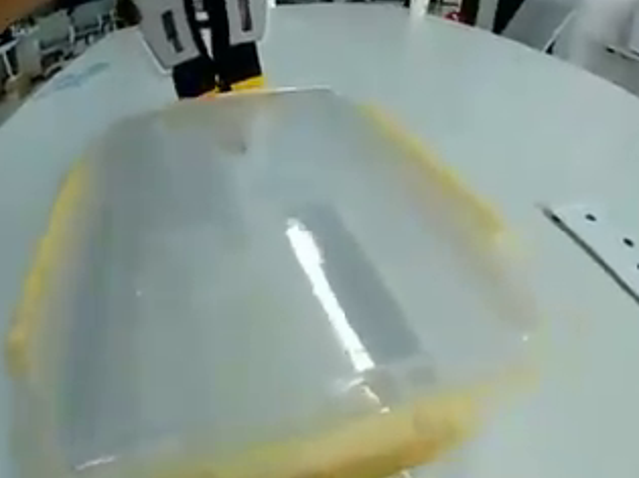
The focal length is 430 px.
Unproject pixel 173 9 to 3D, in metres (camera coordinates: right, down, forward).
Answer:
(-0.087, -0.130, 0.207)

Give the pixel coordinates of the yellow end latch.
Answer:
(307, 462)

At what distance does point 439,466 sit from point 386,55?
0.687 metres

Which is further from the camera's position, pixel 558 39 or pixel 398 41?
pixel 558 39

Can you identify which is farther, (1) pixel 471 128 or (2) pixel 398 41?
(2) pixel 398 41

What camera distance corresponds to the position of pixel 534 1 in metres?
1.437

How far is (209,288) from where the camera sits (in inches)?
8.73

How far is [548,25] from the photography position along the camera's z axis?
127.9 cm

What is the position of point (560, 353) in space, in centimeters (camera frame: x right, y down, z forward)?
(11.6, 5.4, 17.8)

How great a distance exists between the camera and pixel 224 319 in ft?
0.680

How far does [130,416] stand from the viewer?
0.163m

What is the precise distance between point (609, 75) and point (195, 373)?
317.6 centimetres

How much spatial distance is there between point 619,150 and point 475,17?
3344 millimetres

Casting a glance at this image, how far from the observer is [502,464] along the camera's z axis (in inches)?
5.35

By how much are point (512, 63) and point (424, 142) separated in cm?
52.8

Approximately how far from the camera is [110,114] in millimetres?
488

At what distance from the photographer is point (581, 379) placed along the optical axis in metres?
0.164

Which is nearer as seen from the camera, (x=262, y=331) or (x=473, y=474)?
(x=473, y=474)
